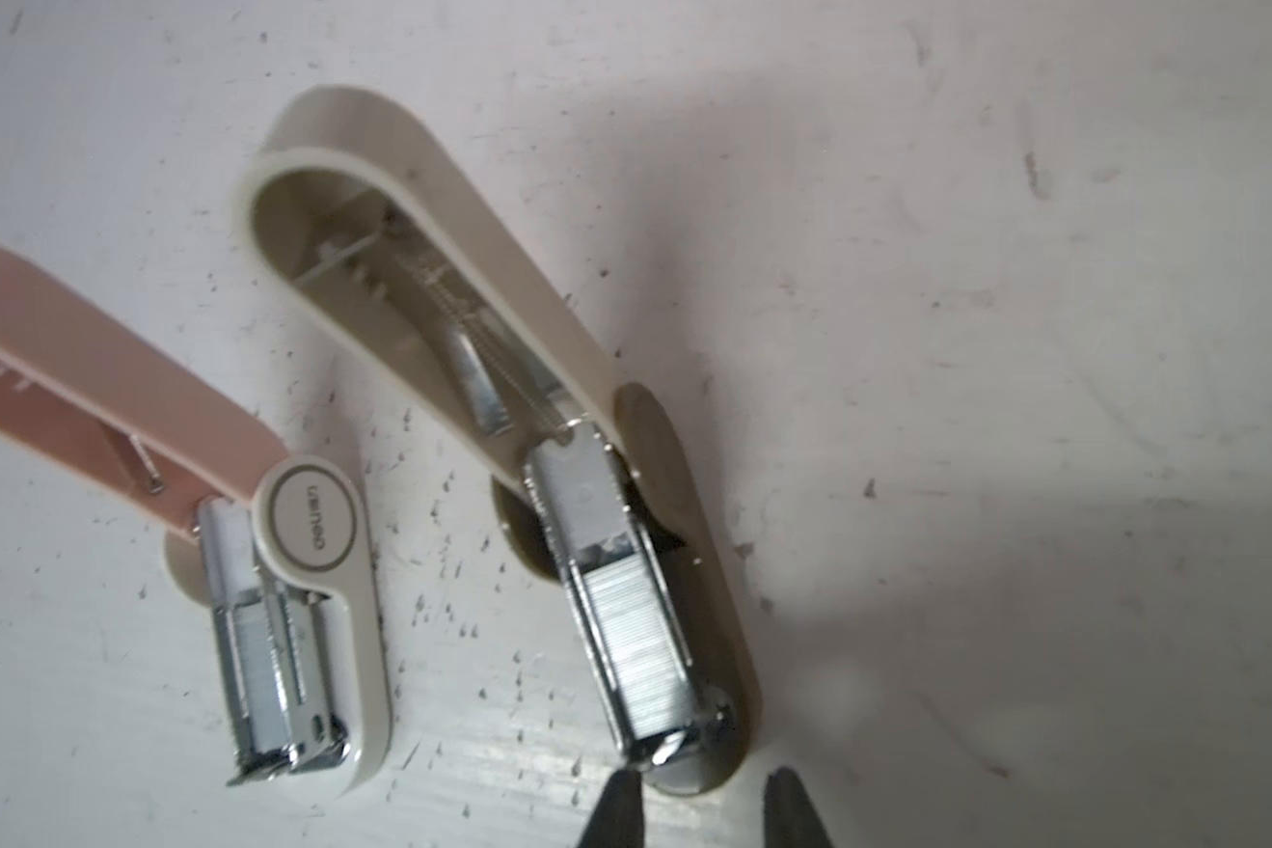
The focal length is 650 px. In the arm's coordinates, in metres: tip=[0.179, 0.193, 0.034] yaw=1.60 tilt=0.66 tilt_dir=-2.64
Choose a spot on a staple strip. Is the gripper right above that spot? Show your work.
Staple strip: at (639, 633)
Going straight down, the gripper lands at: (724, 761)
Error right in the picture ≈ -0.012 m
Error up in the picture ≈ 0.019 m
Picture right, in the arm's axes = (cos(yaw), sin(yaw)) = (cos(1.60), sin(1.60)) = (-0.029, 1.000)
Picture up, in the arm's axes = (-sin(yaw), cos(yaw)) = (-1.000, -0.029)
Move = error right × picture right + error up × picture up = -0.012 × (-0.029, 1.000) + 0.019 × (-1.000, -0.029) = (-0.019, -0.013) m
Goal = tip + move = (0.179, 0.193) + (-0.019, -0.013) = (0.160, 0.180) m
Length of the move = √((-0.019)² + (-0.013)²) = 0.023 m
Lined up (within 0.02 m)? 0.023 ≥ 0.02, so no
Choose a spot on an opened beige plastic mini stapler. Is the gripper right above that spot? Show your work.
Opened beige plastic mini stapler: at (580, 480)
Going straight down, the gripper lands at: (724, 761)
Error right in the picture ≈ -0.021 m
Error up in the picture ≈ 0.044 m
Picture right, in the arm's axes = (cos(yaw), sin(yaw)) = (cos(1.60), sin(1.60)) = (-0.029, 1.000)
Picture up, in the arm's axes = (-sin(yaw), cos(yaw)) = (-1.000, -0.029)
Move = error right × picture right + error up × picture up = -0.021 × (-0.029, 1.000) + 0.044 × (-1.000, -0.029) = (-0.043, -0.022) m
Goal = tip + move = (0.179, 0.193) + (-0.043, -0.022) = (0.136, 0.171) m
Length of the move = √((-0.043)² + (-0.022)²) = 0.048 m
Lined up (within 0.02 m)? 0.048 ≥ 0.02, so no
